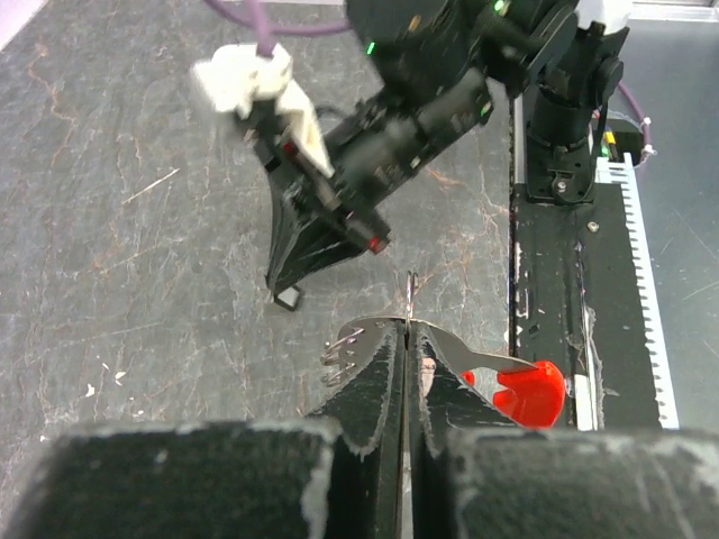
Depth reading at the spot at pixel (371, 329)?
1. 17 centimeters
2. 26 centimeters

1

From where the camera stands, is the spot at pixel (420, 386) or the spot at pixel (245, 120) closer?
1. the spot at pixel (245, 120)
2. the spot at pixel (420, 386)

2

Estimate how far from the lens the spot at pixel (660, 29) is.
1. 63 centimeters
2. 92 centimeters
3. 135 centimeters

1

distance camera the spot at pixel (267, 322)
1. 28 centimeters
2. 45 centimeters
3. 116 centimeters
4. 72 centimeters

2

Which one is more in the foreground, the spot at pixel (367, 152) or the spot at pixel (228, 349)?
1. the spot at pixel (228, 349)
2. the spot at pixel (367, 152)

2

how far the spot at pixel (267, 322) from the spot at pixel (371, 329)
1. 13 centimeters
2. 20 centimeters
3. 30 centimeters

3

